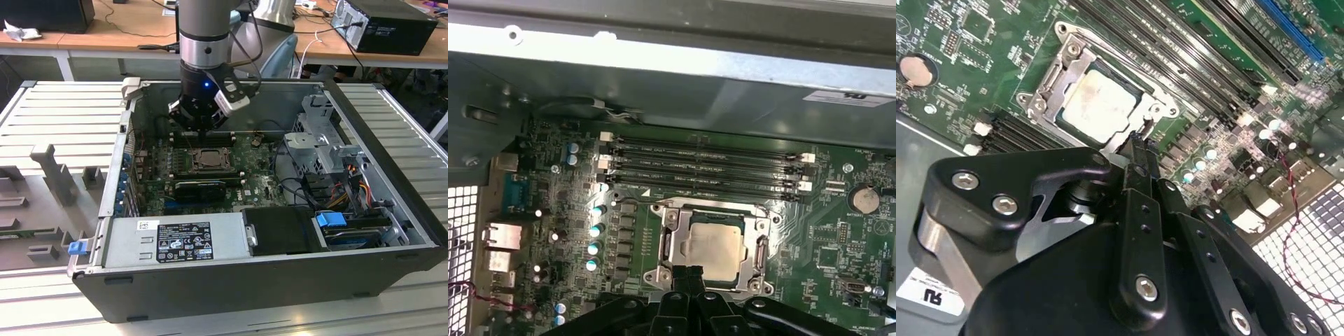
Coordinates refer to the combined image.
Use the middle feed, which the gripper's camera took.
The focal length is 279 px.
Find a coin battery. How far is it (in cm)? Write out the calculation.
Pixel: (866, 199)
Edge pixels: (849, 195), (879, 202)
Apparent size = √((879 - 849)² + (202 - 195)²) = 31 px
Actual size ≈ 2.3 cm
Depth = focal length · actual size / apparent size = 279 · 2.3 / 31 = 20.7 cm
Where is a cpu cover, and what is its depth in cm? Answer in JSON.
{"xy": [669, 241], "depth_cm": 21.2}
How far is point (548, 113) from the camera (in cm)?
20.7
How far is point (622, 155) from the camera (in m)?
0.214
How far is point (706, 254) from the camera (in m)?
0.210
